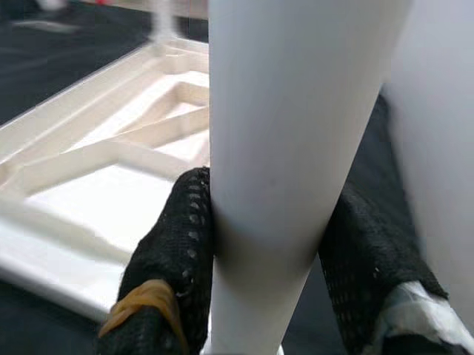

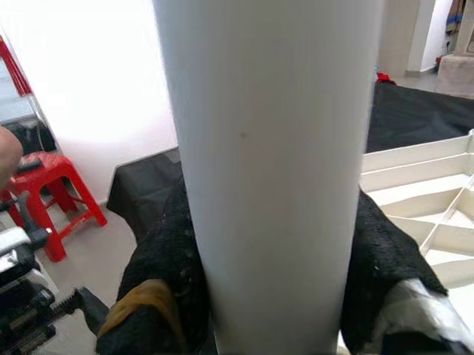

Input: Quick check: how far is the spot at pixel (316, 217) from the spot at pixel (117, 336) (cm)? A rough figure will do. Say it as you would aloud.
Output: Four centimetres.
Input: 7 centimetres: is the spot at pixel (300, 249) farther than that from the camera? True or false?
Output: False.
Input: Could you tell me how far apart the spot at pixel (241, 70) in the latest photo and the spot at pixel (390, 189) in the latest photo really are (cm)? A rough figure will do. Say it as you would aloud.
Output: Forty-four centimetres.
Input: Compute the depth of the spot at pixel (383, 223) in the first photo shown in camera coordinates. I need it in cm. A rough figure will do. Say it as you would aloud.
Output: Seven centimetres.
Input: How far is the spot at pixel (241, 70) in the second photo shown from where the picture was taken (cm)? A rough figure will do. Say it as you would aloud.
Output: Five centimetres.
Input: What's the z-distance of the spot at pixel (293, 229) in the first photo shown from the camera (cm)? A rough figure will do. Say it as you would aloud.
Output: Seven centimetres.
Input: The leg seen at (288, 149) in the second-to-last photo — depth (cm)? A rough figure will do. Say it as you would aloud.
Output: Six centimetres.
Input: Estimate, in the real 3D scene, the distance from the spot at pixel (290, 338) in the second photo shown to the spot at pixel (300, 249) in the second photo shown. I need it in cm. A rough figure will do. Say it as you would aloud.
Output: Two centimetres.
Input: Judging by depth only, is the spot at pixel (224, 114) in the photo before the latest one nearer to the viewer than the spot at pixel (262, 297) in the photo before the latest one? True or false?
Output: True.
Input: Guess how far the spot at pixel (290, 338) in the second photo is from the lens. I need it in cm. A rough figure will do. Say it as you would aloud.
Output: Six centimetres.
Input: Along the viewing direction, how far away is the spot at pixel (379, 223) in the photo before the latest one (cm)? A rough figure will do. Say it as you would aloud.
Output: Seven centimetres.
